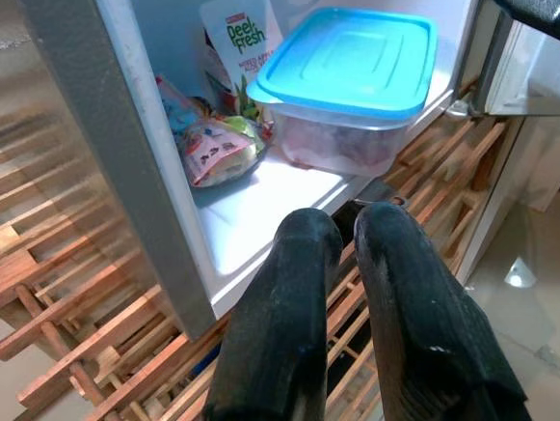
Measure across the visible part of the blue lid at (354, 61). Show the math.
True size ≈ 13.1 cm
Edge pixels: (276, 50), (431, 72)
Size in the image = √((431 − 276)² + (72 − 50)²) = 157 px
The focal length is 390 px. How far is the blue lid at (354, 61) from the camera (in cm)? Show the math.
Distance = focal length × true size / size in the image = 390 × 13.1 / 157 = 32.5 cm
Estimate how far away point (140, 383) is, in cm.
24.9
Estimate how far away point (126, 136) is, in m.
0.15
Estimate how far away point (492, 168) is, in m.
0.62
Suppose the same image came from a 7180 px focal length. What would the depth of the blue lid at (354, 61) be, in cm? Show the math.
Distance = focal length × true size / size in the image = 7180 × 13.1 / 157 = 599.1 cm
